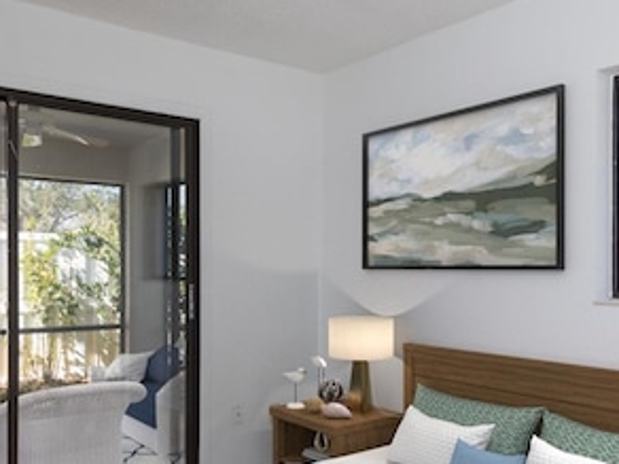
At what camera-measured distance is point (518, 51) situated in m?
3.36

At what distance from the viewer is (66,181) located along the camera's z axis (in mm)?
3625

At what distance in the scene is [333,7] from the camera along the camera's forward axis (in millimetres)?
3484

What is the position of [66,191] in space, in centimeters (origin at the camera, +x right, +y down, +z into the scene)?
(-131, -21, 362)

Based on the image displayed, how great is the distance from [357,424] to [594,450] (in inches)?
51.9

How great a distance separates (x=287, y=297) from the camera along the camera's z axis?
4.36 meters

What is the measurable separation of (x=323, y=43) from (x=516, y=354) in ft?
6.81

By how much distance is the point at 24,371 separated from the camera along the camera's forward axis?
3.42 metres

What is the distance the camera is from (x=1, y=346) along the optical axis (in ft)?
11.0

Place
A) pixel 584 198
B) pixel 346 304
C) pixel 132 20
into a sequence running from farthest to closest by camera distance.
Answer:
pixel 346 304 > pixel 132 20 > pixel 584 198

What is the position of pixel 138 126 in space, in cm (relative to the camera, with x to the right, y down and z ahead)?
(-98, -60, 389)

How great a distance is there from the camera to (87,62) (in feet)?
11.9

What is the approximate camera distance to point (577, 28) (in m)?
3.12

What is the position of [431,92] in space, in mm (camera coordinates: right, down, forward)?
(675, -769, 3811)

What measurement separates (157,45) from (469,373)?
2.51 m

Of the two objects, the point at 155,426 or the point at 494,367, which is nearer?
the point at 494,367

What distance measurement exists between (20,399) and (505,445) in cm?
240

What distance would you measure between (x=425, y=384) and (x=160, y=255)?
5.54 feet

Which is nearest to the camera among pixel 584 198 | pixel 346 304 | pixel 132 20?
pixel 584 198

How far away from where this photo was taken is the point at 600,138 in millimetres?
3026

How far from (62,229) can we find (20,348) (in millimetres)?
659

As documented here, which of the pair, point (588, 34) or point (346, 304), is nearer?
point (588, 34)
